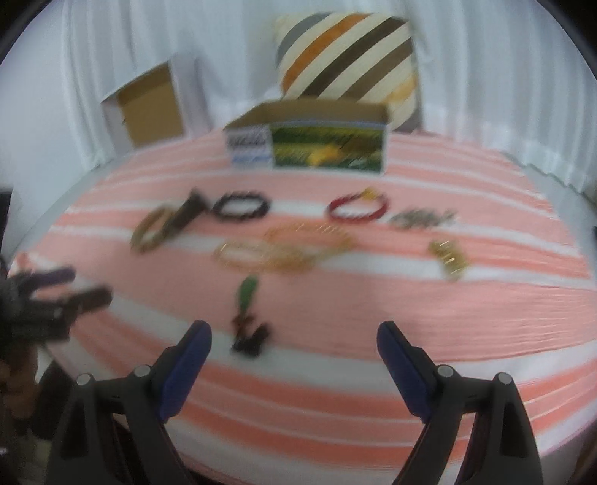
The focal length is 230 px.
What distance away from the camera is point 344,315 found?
0.563 feet

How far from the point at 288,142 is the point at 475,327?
0.344 meters

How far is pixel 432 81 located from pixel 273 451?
2.505ft

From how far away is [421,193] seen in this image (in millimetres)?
300

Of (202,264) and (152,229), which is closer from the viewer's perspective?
(202,264)

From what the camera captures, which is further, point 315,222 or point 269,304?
point 315,222

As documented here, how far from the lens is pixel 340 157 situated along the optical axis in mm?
341

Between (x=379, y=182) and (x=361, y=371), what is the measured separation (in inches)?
10.76

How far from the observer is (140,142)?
777 millimetres

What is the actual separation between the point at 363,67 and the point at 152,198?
1.869 ft

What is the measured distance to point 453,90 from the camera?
414mm

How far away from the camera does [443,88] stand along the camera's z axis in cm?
44.1

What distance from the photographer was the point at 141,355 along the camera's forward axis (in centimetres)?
14.7

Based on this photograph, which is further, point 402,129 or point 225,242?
point 402,129

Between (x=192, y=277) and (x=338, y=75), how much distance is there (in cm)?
56.5

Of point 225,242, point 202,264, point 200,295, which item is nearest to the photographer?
point 200,295

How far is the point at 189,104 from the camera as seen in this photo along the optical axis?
57.4 cm

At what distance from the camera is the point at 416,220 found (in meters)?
0.247

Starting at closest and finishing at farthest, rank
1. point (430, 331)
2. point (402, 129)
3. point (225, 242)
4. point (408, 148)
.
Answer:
point (430, 331) < point (225, 242) < point (408, 148) < point (402, 129)

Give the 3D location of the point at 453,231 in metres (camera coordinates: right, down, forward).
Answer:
(0.185, -0.015, 0.236)

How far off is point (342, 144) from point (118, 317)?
36.5cm

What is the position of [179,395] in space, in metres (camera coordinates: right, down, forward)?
(-0.043, 0.054, 0.062)

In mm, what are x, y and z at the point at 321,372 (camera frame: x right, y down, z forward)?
(16, 87, 138)
